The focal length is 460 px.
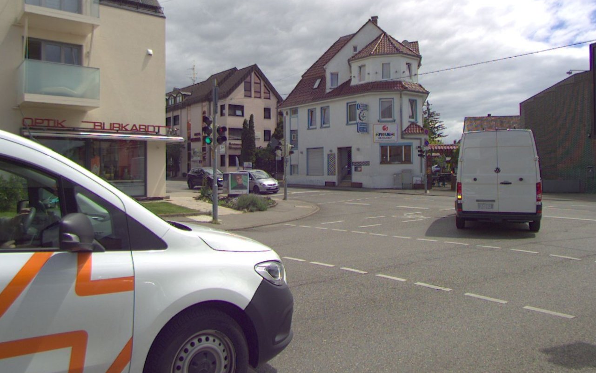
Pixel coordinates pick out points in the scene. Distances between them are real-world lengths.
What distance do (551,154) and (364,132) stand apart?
14.7 meters

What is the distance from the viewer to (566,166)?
34.6m

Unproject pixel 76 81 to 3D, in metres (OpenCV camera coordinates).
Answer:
(-7.52, -3.43, 14.88)

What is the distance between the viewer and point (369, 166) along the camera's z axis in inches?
1440

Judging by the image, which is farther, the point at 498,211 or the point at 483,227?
the point at 483,227

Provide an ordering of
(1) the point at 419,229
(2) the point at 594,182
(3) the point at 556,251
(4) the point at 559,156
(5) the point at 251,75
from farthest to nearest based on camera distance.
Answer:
(5) the point at 251,75 > (4) the point at 559,156 > (2) the point at 594,182 > (1) the point at 419,229 > (3) the point at 556,251

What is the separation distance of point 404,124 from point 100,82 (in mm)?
24928

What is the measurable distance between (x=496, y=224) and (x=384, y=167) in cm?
2353

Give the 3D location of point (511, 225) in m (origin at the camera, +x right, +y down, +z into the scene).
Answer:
(5.65, 0.97, 12.75)

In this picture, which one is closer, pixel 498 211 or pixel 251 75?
pixel 498 211

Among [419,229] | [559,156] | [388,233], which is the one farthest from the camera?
[559,156]

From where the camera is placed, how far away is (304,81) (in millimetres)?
42857

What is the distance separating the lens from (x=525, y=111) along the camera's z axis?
1696 inches

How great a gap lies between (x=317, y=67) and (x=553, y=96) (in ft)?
62.7

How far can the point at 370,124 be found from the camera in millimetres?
36404

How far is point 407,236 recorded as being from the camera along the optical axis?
10729 millimetres

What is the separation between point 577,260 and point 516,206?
3.29 meters

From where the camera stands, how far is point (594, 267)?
7563 mm

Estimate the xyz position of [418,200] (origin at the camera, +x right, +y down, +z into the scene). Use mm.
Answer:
(5234, 573, 20478)

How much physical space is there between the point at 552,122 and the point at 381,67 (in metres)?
13.1

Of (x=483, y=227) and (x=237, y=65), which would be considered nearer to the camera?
(x=483, y=227)

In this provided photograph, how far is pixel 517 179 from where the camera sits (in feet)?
37.0

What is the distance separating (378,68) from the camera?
120ft
